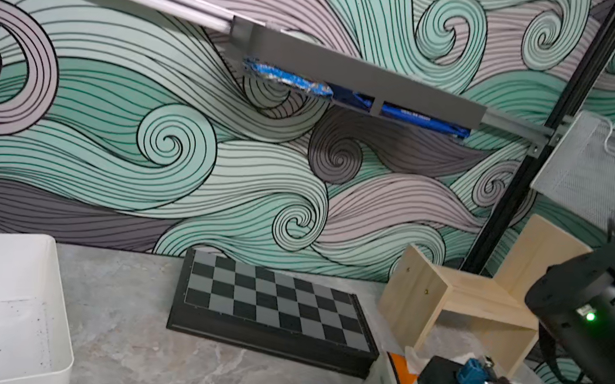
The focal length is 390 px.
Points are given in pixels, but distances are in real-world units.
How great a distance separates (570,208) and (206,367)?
69.6cm

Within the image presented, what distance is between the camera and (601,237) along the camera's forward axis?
824mm

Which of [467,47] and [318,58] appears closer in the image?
[318,58]

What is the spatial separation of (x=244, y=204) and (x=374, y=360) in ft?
1.108

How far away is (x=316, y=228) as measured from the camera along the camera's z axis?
2.724 ft

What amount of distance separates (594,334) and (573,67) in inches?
30.82

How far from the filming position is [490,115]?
2.736 feet

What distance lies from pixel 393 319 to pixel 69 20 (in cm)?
69.1

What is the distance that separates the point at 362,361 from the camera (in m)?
0.592

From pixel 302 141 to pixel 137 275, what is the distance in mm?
364

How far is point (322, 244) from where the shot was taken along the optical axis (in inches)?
33.56

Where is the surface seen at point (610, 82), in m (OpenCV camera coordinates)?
(0.569, -0.194, 0.864)

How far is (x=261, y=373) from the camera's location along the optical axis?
1.717 ft

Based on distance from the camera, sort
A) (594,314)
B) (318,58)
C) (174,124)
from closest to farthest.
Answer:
(594,314), (318,58), (174,124)

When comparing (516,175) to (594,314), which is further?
(516,175)

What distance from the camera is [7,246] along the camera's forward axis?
0.428 m

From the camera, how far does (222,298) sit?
57.0 cm

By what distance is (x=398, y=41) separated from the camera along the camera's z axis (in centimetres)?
73.0

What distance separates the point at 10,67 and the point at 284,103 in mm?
415

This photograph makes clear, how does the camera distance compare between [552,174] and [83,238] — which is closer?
[83,238]

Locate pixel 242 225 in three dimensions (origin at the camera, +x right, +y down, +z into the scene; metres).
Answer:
(-0.132, 0.062, 0.757)

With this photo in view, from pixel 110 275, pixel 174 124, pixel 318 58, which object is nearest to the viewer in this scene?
pixel 318 58

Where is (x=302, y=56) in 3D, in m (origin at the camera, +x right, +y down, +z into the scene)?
(-0.012, -0.160, 0.514)
